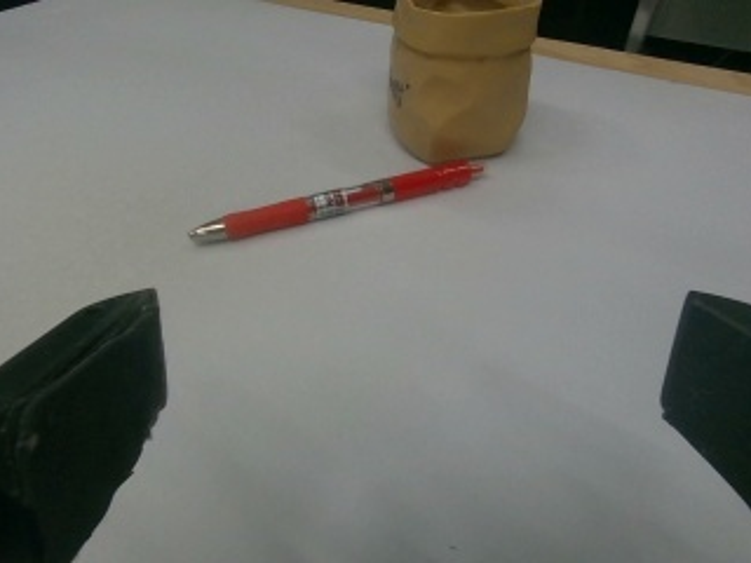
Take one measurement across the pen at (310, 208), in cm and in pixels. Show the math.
True size: about 14.7 cm
Edge pixels: (191, 236), (482, 168)
Size in pixels = sqrt((482 - 191)^2 + (236 - 168)^2) = 299 px
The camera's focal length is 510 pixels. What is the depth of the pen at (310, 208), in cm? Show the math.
Distance from the camera = focal length * true size / size in pixels = 510 * 14.7 / 299 = 25.1 cm
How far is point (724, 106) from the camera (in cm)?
32.3
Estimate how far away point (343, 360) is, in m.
0.186
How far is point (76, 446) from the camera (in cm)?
6.3
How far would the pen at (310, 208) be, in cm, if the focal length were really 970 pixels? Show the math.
Distance from the camera = focal length * true size / size in pixels = 970 * 14.7 / 299 = 47.7 cm
